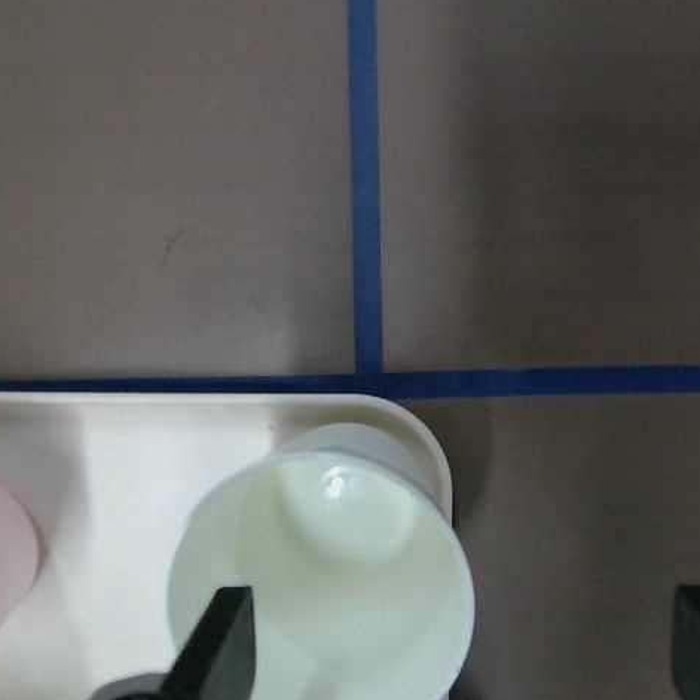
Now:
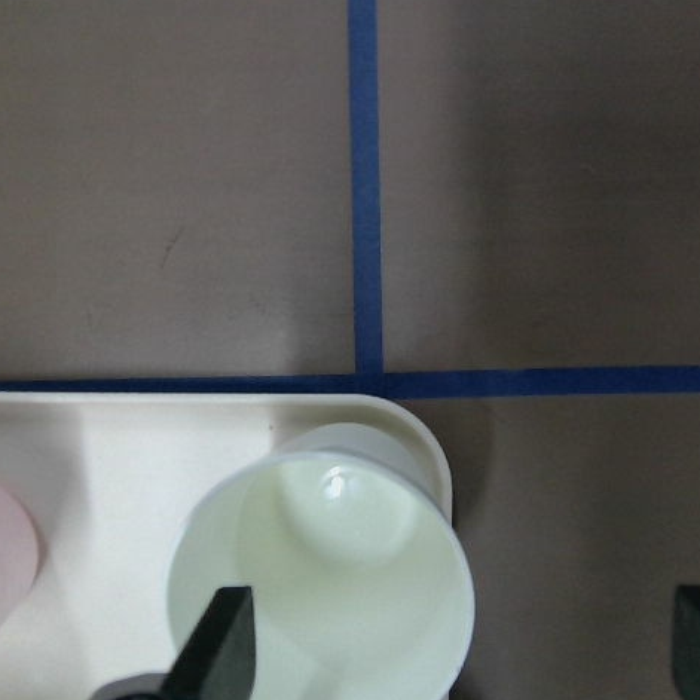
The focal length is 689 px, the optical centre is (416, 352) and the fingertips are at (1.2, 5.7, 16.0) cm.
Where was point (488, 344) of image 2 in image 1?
[488, 344]
